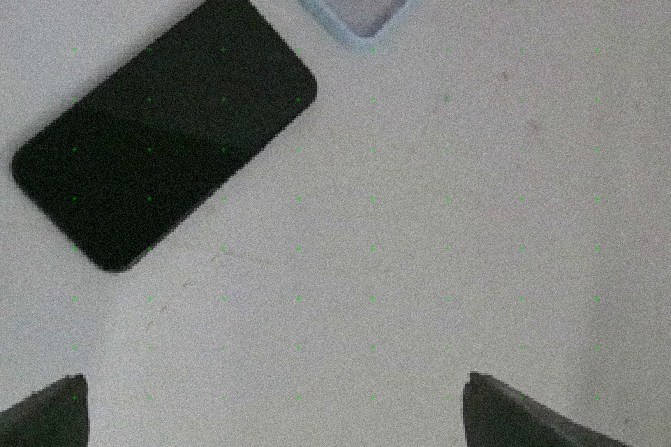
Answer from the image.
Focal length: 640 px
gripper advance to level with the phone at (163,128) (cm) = 17.3
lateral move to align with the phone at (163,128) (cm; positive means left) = 5.1
